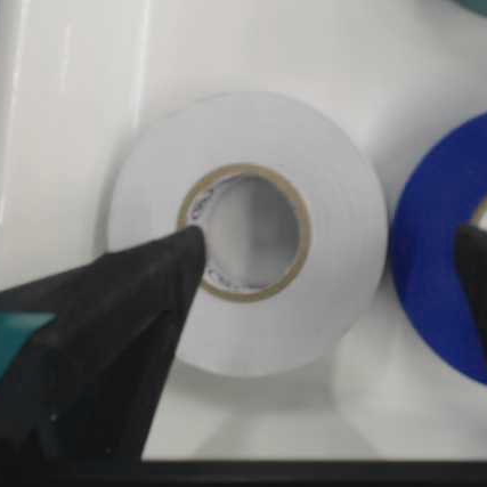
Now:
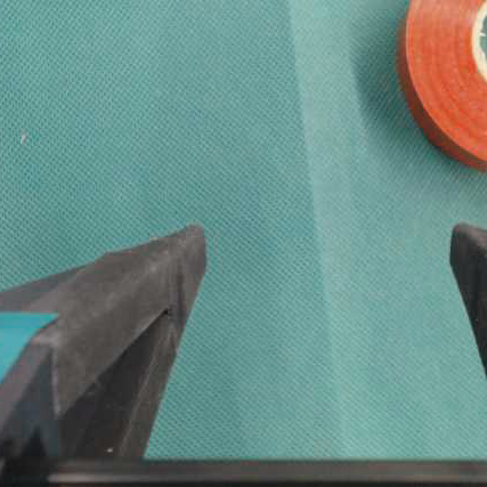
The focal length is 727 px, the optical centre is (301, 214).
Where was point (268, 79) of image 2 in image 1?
out of view
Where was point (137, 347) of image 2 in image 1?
on the gripper
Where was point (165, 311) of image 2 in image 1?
on the gripper
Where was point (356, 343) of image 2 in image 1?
out of view
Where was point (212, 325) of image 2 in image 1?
out of view
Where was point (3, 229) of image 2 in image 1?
out of view
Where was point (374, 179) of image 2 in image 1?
out of view
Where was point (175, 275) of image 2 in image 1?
on the gripper
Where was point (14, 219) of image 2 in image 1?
out of view
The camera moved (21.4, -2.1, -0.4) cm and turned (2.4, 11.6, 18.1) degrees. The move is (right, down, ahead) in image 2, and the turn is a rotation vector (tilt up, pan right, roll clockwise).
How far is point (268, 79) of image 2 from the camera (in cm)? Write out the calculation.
Same point in image 1: out of view, so can't triangulate
Depth by eye ≈ 22.4 cm
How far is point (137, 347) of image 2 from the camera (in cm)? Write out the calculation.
Same point in image 1: it moves with the camera, so can't triangulate
Depth by eye ≈ 13.9 cm
